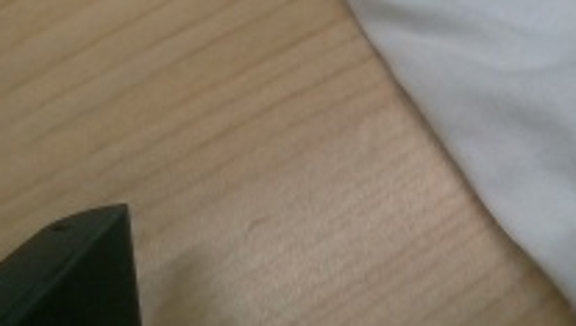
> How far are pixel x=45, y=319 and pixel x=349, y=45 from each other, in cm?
7.8 centimetres.
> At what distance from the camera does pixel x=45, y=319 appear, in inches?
2.7 inches.
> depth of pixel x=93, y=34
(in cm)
13.0 centimetres.
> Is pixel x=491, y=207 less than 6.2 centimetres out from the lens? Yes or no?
No.
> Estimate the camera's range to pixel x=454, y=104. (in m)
0.113 metres.
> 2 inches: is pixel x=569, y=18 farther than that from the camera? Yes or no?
Yes.
